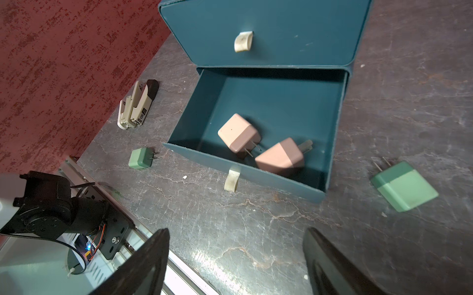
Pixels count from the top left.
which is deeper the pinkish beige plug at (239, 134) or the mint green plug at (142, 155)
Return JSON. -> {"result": "mint green plug"}
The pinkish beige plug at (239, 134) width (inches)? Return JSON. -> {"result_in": 2.0}
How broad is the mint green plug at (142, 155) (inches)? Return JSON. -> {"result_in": 2.0}
